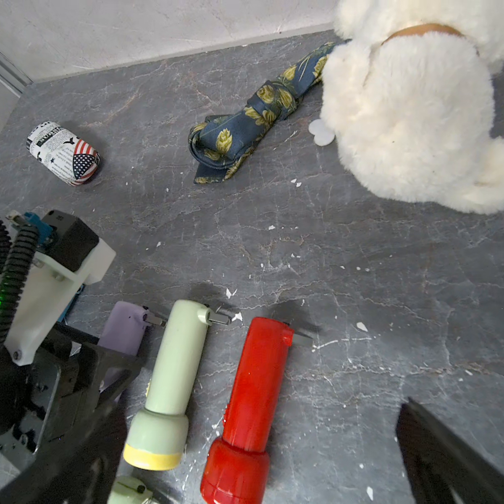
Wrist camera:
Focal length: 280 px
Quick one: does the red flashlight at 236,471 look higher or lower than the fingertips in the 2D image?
Lower
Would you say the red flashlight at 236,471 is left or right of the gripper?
Left
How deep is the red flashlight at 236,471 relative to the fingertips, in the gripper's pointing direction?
Approximately 1.8 inches
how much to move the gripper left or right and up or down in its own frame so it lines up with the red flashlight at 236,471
0.8 inches to the left, then 4.7 inches down
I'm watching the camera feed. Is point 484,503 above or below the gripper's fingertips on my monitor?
Below
